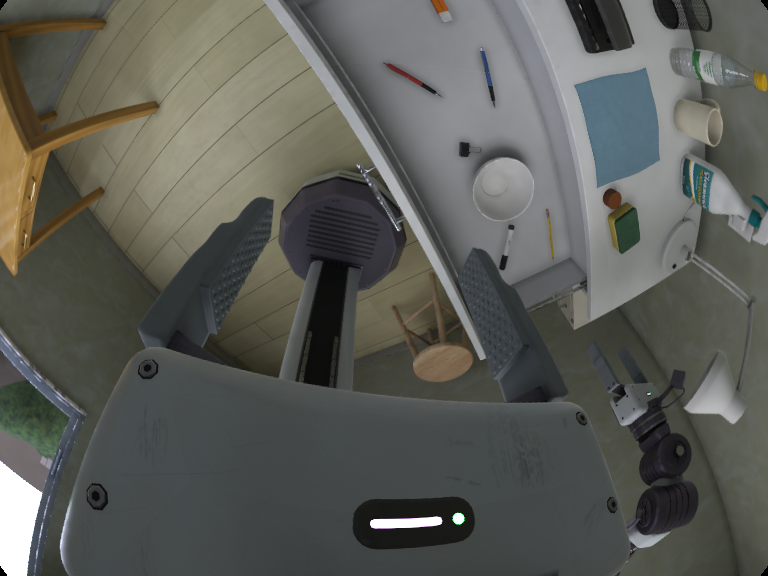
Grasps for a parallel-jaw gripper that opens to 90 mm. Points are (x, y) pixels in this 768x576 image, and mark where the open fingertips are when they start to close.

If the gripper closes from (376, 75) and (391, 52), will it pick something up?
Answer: No

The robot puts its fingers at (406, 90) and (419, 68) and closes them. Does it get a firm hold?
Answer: Yes

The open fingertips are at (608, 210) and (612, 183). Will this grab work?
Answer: Yes

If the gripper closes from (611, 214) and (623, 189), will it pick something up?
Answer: No

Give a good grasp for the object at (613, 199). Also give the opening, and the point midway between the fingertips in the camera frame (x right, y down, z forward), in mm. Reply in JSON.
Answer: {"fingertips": [[603, 209], [616, 184]], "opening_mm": 58, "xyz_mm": [435, -174, 409]}

